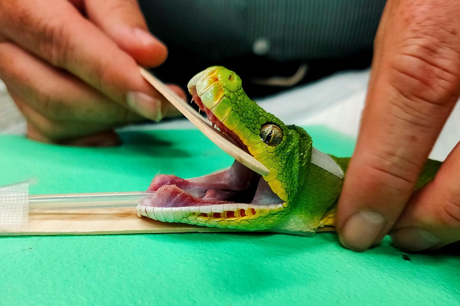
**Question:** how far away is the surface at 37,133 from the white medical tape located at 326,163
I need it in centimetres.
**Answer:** 15.3

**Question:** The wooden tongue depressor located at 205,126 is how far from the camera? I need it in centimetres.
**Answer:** 16.0

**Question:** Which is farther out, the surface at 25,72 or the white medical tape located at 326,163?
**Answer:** surface at 25,72

